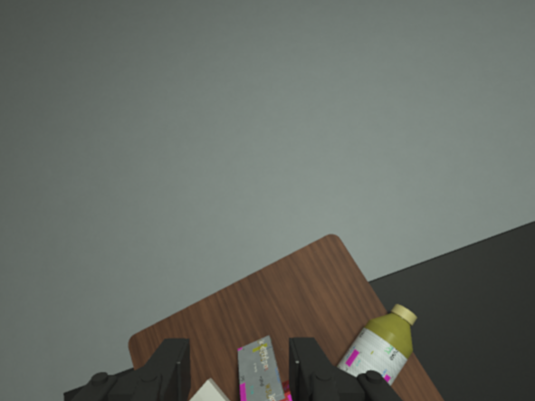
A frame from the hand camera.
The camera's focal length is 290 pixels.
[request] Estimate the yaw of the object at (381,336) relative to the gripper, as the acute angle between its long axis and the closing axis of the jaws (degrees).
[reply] 50
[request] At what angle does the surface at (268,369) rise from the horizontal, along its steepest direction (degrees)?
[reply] 55
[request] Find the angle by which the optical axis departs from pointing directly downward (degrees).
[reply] 23
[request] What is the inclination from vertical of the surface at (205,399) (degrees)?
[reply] 90
